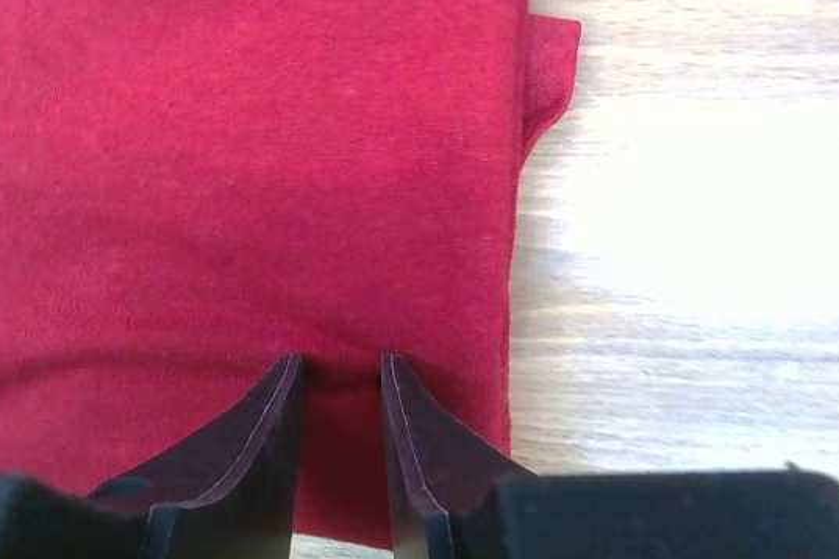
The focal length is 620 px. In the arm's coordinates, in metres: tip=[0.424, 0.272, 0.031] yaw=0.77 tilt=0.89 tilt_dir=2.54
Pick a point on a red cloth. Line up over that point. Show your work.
Red cloth: pixel (180, 147)
Spot straight below the gripper: (348, 368)
Gap right in the image ≈ -0.044 m
Gap up in the image ≈ 0.058 m
Image right, in the arm's axes = (cos(yaw), sin(yaw)) = (cos(0.77), sin(0.77)) = (0.718, 0.696)
Image up, in the arm's axes = (-sin(yaw), cos(yaw)) = (-0.696, 0.718)
Move = gap right × image right + gap up × image up = -0.044 × (0.718, 0.696) + 0.058 × (-0.696, 0.718) = (-0.072, 0.011) m
New position = tip + move = (0.424, 0.272) + (-0.072, 0.011) = (0.352, 0.283) m
Length of the move = √((-0.072)² + 0.011²) = 0.073 m
Lined up before moving (within 0.02 m)? 0.073 ≥ 0.02, so no
